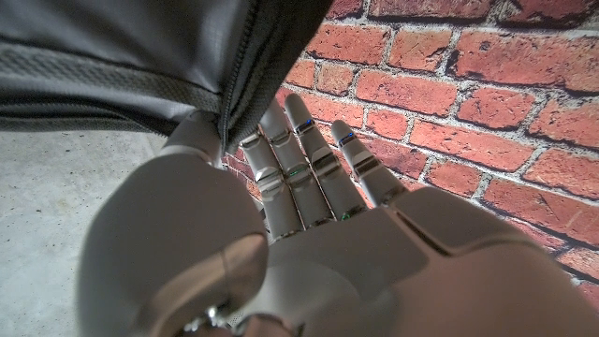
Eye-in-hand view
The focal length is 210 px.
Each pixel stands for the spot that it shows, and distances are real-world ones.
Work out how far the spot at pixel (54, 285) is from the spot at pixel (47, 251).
That's roughly 14.4 cm.
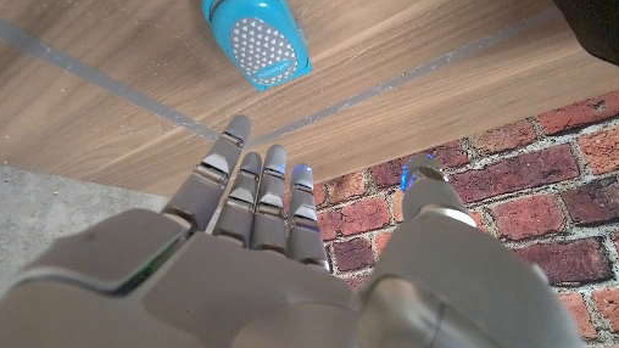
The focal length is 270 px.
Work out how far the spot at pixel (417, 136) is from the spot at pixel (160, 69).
That's roughly 38.2 cm.
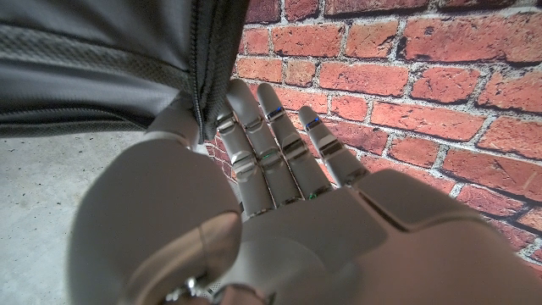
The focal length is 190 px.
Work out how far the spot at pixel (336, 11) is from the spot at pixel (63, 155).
That's roughly 98.4 cm.
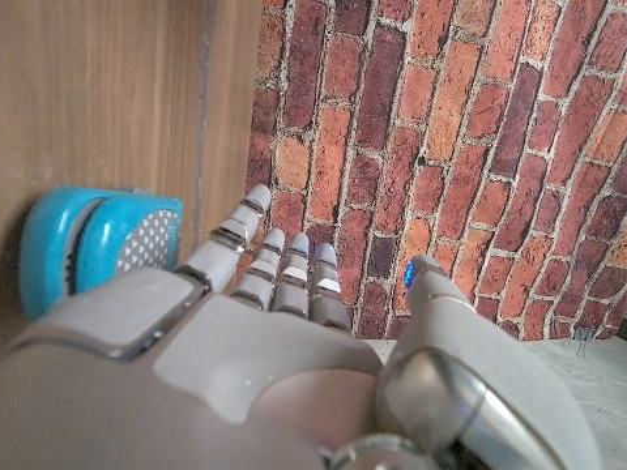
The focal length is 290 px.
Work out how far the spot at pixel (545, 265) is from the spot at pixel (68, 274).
That's roughly 82.4 cm.
